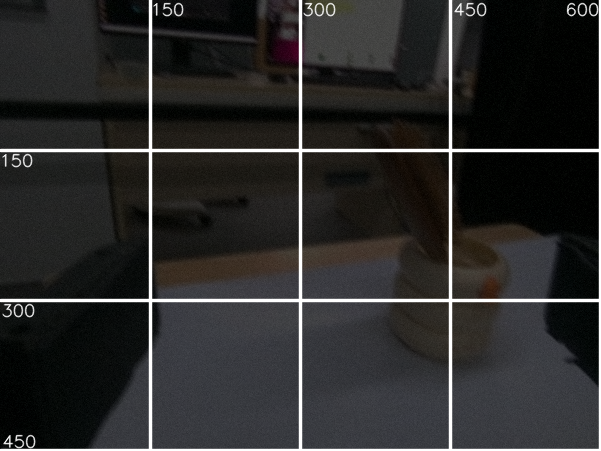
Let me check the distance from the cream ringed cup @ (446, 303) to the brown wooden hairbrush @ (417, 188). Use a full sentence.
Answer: The distance from the cream ringed cup @ (446, 303) to the brown wooden hairbrush @ (417, 188) is 0.11 m.
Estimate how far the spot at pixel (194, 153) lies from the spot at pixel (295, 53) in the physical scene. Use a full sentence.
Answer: The direct distance between the spot at pixel (295, 53) and the spot at pixel (194, 153) works out to 0.66 m.
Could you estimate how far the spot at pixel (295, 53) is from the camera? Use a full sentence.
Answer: From the look of it, the spot at pixel (295, 53) is 1.74 m from the camera.
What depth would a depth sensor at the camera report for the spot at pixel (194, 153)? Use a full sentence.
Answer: The distance from the camera to the spot at pixel (194, 153) is 1.46 m.
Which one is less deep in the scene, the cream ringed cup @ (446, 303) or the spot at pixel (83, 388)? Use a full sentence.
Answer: When the cream ringed cup @ (446, 303) and the spot at pixel (83, 388) are compared by distance to the camera, the closer is the spot at pixel (83, 388).
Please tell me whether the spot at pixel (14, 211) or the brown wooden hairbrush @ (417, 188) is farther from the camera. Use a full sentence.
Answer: From the camera's viewpoint, the farther of the spot at pixel (14, 211) and the brown wooden hairbrush @ (417, 188) is the spot at pixel (14, 211).
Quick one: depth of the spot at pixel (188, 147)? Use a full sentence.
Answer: Seen from the camera, the spot at pixel (188, 147) lies at a depth of 1.44 m.
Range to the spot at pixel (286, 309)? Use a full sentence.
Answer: The estimated depth of the spot at pixel (286, 309) from the camera is 0.45 m.
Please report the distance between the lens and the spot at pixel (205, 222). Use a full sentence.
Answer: The depth at the spot at pixel (205, 222) is 2.04 m.
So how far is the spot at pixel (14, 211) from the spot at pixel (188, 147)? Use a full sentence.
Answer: In the real scene, the spot at pixel (14, 211) and the spot at pixel (188, 147) are separated by 0.58 m, point to point.
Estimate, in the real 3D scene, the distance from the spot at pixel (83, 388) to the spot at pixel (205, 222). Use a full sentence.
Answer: The actual distance between the spot at pixel (83, 388) and the spot at pixel (205, 222) is close to 2.02 m.
